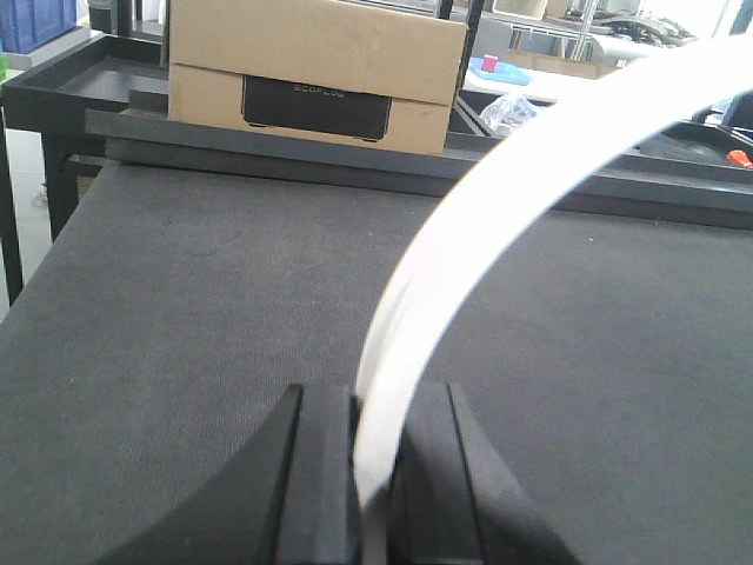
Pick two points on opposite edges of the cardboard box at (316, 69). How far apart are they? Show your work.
Actual size: about 45.2 cm
Opposite edges: (169, 51), (454, 86)
Size in pixels = sqrt((454 - 169)^2 + (86 - 51)^2) = 287 px
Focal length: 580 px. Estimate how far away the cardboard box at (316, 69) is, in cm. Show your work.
Distance = focal length * actual size / size in pixels = 580 * 45.2 / 287 = 91.3 cm
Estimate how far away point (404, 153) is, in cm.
98.3
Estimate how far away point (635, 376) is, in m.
0.675
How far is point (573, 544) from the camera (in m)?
0.460
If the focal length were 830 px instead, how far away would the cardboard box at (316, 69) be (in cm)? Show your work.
Distance = focal length * actual size / size in pixels = 830 * 45.2 / 287 = 130.7 cm
